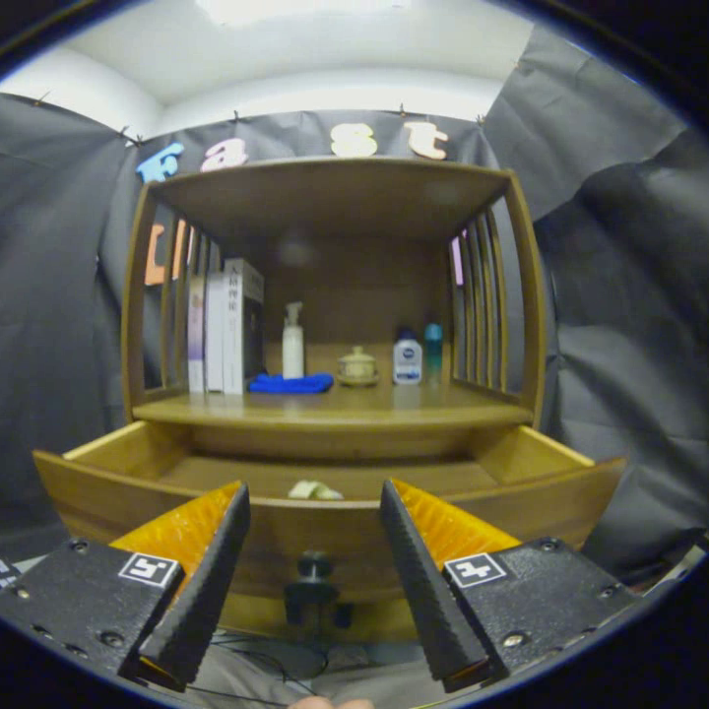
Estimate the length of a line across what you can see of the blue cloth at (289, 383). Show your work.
Physical size ≈ 15.3 cm
Edges: (249, 383), (333, 383)
Size in pixels = 333 - 249 = 84 px
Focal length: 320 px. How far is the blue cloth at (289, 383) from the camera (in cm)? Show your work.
Depth = focal length * physical size / size in pixels = 320 * 15.3 / 84 = 58.3 cm
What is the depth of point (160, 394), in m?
0.457
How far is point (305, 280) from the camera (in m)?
0.703
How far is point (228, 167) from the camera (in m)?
0.373
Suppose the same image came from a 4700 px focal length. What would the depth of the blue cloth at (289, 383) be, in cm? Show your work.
Depth = focal length * physical size / size in pixels = 4700 * 15.3 / 84 = 856.1 cm
